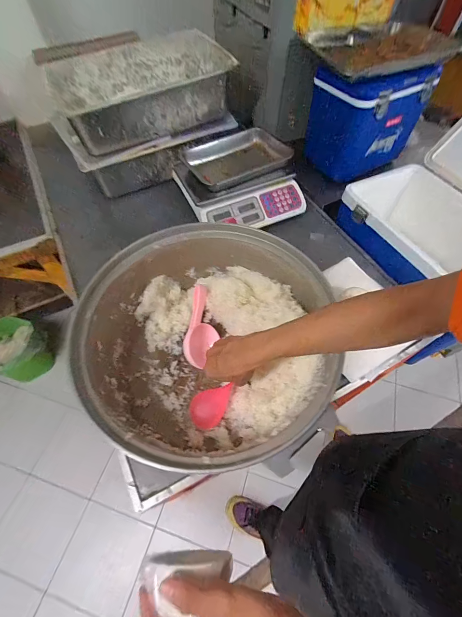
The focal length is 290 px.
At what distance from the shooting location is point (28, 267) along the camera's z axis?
3.186 ft

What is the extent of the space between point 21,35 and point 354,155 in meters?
1.306

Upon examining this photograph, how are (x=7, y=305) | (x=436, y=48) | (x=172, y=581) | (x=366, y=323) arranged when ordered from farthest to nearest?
(x=7, y=305) > (x=436, y=48) > (x=366, y=323) > (x=172, y=581)

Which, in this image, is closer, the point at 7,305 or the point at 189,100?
the point at 189,100

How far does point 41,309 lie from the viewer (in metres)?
1.496

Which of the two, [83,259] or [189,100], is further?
[83,259]

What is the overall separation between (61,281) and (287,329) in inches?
37.75

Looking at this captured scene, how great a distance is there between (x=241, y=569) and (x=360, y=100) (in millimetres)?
1597

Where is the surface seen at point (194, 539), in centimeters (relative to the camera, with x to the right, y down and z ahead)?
(-15.2, 95.3, 121.2)

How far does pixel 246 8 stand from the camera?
89.3 centimetres

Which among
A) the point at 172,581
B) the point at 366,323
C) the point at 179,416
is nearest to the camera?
the point at 172,581

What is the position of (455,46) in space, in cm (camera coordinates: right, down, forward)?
(65.5, -76.3, 85.8)

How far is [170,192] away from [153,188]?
2.41 inches

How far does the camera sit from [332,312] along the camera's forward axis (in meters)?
0.423

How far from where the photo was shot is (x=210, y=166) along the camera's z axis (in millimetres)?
959

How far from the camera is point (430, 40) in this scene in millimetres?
870

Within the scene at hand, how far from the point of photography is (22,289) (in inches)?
55.15

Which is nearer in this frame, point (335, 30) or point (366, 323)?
point (366, 323)

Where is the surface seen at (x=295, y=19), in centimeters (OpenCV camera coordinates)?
(18.0, -80.3, 81.7)

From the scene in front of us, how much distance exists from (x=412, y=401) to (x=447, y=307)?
1356 mm

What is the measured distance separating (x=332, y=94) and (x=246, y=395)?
89.2cm

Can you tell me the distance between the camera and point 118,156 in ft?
2.956

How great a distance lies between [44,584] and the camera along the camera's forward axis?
131.2cm
